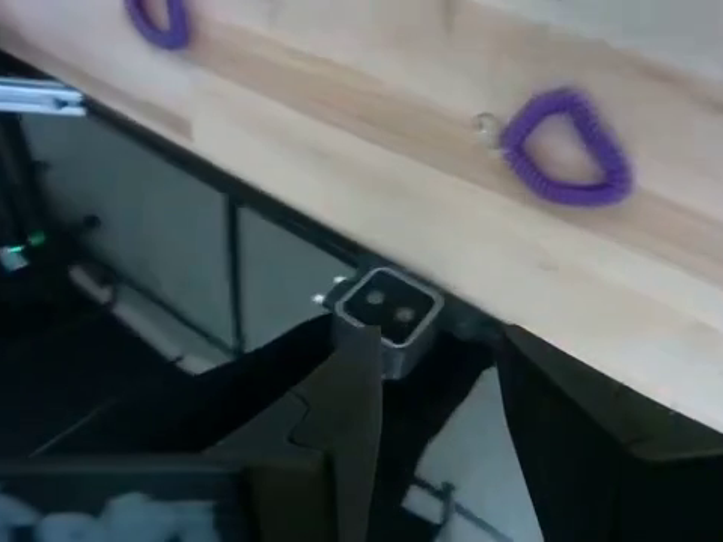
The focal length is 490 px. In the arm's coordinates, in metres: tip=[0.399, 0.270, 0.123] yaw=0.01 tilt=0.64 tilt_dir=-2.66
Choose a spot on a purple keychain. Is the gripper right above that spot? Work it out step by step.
Purple keychain: pixel (568, 146)
Going straight down, the gripper lands at: (606, 162)
Error right in the image ≈ -0.016 m
Error up in the image ≈ 0.002 m
Image right, in the arm's axes = (cos(yaw), sin(yaw)) = (cos(0.01), sin(0.01)) = (1.000, 0.010)
Image up, in the arm's axes = (-sin(yaw), cos(yaw)) = (-0.010, 1.000)
Move = error right · image right + error up · image up = -0.016 · (1.000, 0.010) + 0.002 · (-0.010, 1.000) = (-0.016, 0.002) m
Target = tip + move = (0.399, 0.270) + (-0.016, 0.002) = (0.383, 0.272) m
Length of the move = √((-0.016)² + 0.002²) = 0.016 m
Lined up (within 0.02 m)? 0.016 < 0.02, so yes
